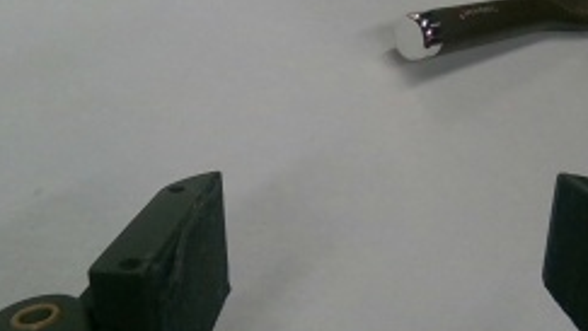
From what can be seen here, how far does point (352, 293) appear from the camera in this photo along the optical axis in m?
0.160

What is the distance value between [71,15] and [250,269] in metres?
0.102

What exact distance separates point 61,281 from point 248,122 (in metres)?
0.077

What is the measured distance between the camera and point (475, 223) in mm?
192

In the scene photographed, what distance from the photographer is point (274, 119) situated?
0.185m

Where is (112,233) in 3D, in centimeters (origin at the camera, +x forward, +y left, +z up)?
(14.6, 4.9, -1.9)

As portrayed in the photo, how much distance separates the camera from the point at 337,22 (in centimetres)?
22.3

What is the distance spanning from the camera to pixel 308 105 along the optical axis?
7.65 inches

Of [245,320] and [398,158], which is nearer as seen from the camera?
[245,320]

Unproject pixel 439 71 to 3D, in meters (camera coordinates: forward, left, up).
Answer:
(0.229, -0.064, 0.041)

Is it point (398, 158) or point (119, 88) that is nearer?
point (119, 88)

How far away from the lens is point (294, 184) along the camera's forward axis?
174 millimetres

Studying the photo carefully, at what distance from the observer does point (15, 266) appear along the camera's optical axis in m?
0.134

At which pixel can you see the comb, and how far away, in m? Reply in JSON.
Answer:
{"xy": [533, 6], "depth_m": 0.258}

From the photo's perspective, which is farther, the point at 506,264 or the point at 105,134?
the point at 506,264

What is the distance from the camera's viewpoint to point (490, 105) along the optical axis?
0.753 ft

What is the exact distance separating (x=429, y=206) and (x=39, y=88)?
132 millimetres

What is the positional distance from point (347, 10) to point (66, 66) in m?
0.116
